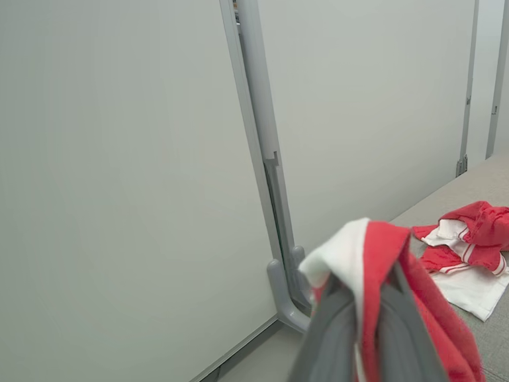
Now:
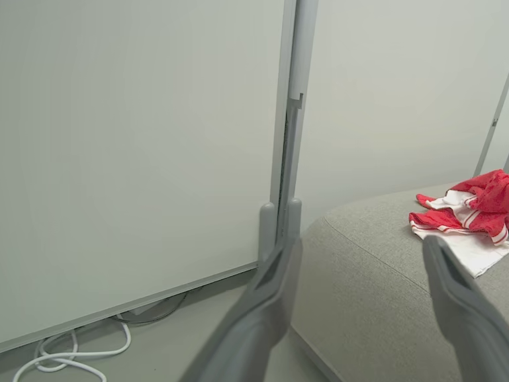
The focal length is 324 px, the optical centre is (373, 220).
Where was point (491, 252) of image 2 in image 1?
[494, 285]
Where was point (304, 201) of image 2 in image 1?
[305, 246]
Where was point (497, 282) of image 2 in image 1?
[506, 320]
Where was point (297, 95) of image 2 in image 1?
[271, 154]
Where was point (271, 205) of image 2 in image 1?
[275, 261]
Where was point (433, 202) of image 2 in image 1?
[429, 238]
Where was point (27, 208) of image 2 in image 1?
[56, 353]
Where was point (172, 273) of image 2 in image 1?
[203, 355]
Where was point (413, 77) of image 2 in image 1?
[377, 92]
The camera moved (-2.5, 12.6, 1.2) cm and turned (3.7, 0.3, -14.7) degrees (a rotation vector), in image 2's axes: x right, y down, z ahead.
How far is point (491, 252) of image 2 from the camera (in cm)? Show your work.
Match in image 1: (494, 285)
Lens distortion: small
With the camera's turn undone = (494, 285) rotated by (-3.7, -0.3, 14.7) degrees = (471, 336)
Disparity in y = 336 - 252 = 84 px
Pixels from centre = 336 - 220 = 116 px
Depth = (focal length · move down - pixels from centre · move ahead) / disparity = (324 · 12.6 - 116 · 1.2) / 84 = (4082.4 - 139.2) / 84 = 3943.2 / 84 = 46.9 cm
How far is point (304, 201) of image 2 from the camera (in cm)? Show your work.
Match in image 1: (305, 246)
Lens distortion: small
With the camera's turn undone = (305, 246) rotated by (-3.7, -0.3, 14.7) degrees = (296, 248)
Disparity in y = 248 - 201 = 47 px
Pixels from centre = 248 - 220 = 28 px
Depth = (focal length · move down - pixels from centre · move ahead) / disparity = (324 · 12.6 - 28 · 1.2) / 47 = (4082.4 - 33.6) / 47 = 4048.8 / 47 = 86.1 cm
